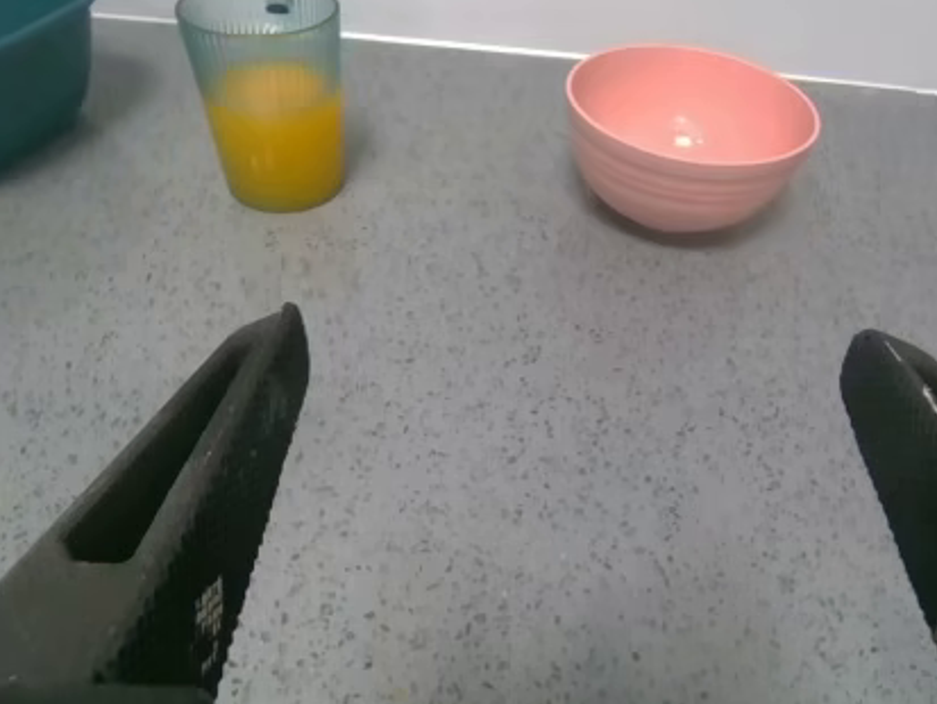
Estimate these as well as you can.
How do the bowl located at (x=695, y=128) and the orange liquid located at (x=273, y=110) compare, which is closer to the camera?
orange liquid
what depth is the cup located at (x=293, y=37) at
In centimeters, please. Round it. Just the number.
39
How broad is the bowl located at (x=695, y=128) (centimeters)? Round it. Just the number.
15
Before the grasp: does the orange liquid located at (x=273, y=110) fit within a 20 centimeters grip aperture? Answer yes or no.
Yes.
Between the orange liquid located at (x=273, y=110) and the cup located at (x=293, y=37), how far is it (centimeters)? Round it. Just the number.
4
